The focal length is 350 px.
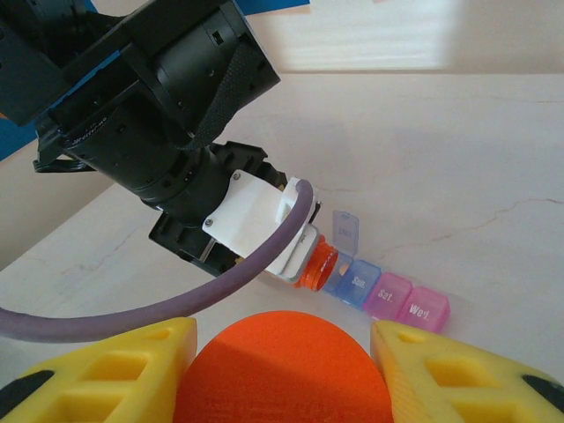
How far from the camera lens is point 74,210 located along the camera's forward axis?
2.322 ft

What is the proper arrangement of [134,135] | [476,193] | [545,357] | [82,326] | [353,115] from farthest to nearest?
1. [353,115]
2. [476,193]
3. [545,357]
4. [134,135]
5. [82,326]

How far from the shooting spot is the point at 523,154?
1.198 feet

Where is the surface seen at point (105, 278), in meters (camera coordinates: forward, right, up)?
(0.467, -0.238, -0.090)

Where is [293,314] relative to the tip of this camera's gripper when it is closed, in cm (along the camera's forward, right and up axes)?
(-0.7, 0.2, 0.8)

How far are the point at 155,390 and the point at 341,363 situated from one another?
0.131ft

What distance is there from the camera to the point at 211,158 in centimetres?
24.2

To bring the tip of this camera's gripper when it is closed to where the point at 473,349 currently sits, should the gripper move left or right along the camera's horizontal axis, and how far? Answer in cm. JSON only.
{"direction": "right", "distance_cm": 4.0}

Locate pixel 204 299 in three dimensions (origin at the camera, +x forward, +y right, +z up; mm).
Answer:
(139, -31, -35)

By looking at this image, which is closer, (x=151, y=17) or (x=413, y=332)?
(x=413, y=332)

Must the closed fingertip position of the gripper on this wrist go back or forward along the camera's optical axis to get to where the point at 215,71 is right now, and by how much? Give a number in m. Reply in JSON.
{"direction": "forward", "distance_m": 0.081}

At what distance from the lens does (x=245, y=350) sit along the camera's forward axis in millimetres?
80

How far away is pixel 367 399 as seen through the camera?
0.073m

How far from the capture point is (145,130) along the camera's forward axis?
0.196m

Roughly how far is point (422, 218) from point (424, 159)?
0.099m

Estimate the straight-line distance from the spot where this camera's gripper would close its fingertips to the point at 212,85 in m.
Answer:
0.135

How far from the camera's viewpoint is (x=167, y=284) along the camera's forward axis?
0.415 meters

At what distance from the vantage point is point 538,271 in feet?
0.897

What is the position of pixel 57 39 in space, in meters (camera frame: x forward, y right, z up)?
(0.166, -0.108, 0.083)

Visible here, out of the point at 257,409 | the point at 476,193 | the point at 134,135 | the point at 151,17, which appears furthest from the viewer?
the point at 476,193

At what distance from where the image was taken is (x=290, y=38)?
718 millimetres

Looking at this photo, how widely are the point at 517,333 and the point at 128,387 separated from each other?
0.914ft

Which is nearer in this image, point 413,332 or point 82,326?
point 413,332

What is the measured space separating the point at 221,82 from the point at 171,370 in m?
0.143

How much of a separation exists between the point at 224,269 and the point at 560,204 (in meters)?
0.303

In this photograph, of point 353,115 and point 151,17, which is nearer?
point 151,17

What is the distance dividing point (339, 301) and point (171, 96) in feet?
0.743
